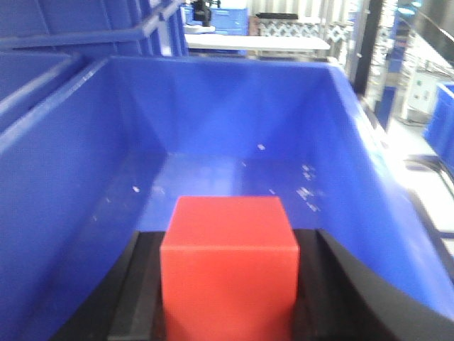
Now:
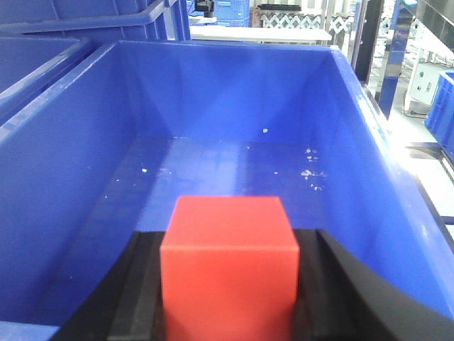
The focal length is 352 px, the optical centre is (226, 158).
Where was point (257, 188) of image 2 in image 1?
hidden
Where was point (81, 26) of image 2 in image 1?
[72, 41]
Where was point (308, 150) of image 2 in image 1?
[305, 168]
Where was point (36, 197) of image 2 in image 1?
[19, 224]
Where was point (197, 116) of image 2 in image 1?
[191, 132]
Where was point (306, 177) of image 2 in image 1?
[302, 195]
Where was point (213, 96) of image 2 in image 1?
[207, 112]
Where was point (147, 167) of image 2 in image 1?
[140, 186]
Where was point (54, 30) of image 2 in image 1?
[45, 45]
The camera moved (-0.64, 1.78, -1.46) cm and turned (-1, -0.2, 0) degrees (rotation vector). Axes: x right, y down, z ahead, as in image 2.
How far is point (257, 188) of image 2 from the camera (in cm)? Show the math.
Same point in image 1: hidden, so can't triangulate
Depth by eye ≈ 50.7 cm
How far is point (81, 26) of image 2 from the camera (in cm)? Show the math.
Same point in image 1: (72, 41)
Lens distortion: small
Corrected for the turn = (72, 41) rotated by (1, 0.2, 0) degrees = (73, 34)
Disparity in x = 73 − 81 = -8 px, too small to triangulate
Depth by eye ≈ 55.1 cm
